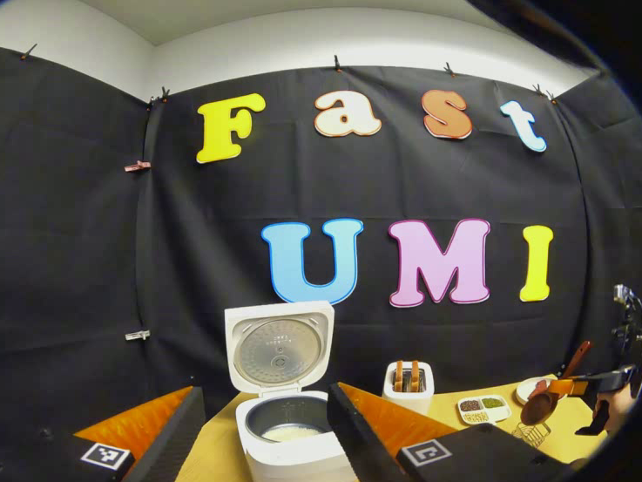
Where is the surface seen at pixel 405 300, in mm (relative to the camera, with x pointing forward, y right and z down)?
(858, 280, 208)

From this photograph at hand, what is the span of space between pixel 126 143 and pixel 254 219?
680 mm

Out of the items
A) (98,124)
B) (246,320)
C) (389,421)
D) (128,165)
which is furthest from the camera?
(128,165)

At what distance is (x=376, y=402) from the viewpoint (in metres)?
0.116

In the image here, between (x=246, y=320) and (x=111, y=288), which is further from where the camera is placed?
(x=111, y=288)

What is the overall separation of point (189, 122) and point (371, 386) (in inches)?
55.14

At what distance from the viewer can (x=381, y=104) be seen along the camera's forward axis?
929 millimetres

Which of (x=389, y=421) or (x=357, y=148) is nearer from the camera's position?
(x=389, y=421)

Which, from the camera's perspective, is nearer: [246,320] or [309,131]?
[246,320]

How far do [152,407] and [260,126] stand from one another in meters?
1.084

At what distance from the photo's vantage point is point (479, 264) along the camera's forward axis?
0.829 metres

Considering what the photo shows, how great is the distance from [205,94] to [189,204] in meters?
0.618

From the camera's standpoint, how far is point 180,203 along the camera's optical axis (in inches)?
37.50

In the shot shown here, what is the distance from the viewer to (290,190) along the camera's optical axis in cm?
94.2

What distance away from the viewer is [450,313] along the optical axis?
0.829 metres

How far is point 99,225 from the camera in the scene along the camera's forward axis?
0.735 metres

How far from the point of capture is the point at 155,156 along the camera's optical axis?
3.341 ft

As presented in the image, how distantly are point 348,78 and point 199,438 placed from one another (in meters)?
1.454

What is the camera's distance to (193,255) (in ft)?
3.024

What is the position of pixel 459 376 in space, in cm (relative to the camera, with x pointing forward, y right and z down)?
(79.2, 52.3, 51.1)

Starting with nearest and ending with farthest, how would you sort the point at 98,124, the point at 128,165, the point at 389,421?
the point at 389,421 < the point at 98,124 < the point at 128,165

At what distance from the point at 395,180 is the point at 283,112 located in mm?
511

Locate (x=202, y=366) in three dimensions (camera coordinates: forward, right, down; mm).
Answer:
(895, -435, 549)
